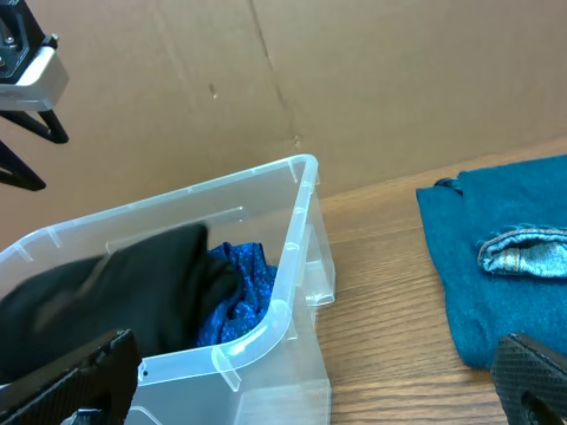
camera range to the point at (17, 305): 16 inches.
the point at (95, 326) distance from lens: 13 inches.
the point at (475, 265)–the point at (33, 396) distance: 12 inches.
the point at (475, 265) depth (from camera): 12 inches.
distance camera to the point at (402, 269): 16 inches.
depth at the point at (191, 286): 14 inches.
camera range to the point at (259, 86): 23 inches.
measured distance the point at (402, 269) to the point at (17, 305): 15 inches.
